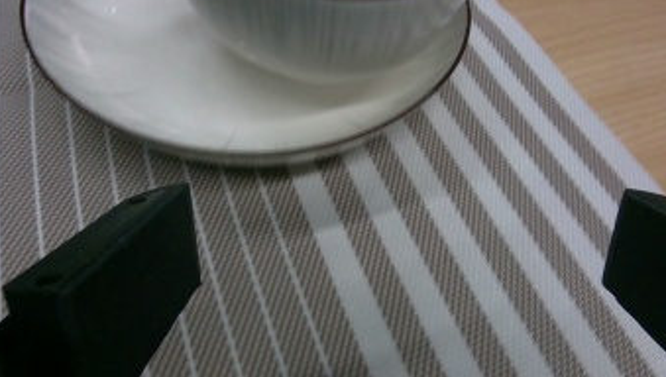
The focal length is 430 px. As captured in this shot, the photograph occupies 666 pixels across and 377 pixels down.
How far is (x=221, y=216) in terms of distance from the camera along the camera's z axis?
16.2cm

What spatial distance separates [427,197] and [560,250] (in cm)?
5.6

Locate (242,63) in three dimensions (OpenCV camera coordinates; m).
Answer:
(-0.041, -0.057, 0.198)

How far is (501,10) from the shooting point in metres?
0.239

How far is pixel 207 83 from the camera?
191mm

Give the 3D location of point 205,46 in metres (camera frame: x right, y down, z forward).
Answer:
(-0.059, -0.066, 0.202)

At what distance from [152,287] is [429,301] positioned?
9.9 cm

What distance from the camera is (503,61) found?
21.6 centimetres

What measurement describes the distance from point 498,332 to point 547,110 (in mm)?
114

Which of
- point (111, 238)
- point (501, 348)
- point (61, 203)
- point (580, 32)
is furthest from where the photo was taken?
point (580, 32)

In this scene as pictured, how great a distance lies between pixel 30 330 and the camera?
2.34 inches

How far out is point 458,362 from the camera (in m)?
0.138

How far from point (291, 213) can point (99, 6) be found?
5.21 inches

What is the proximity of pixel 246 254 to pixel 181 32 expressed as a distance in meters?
0.117

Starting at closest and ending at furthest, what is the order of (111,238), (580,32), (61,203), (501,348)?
(111,238)
(501,348)
(61,203)
(580,32)

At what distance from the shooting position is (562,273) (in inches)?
6.11

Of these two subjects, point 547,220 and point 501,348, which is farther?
point 547,220

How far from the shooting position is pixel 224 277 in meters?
0.150

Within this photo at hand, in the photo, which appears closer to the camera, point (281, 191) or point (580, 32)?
point (281, 191)

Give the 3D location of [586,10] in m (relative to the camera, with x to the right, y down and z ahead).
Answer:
(0.153, -0.107, 0.245)

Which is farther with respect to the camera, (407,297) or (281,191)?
(281,191)

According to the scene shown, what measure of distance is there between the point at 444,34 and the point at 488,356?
127 mm

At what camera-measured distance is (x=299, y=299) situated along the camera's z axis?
0.147m
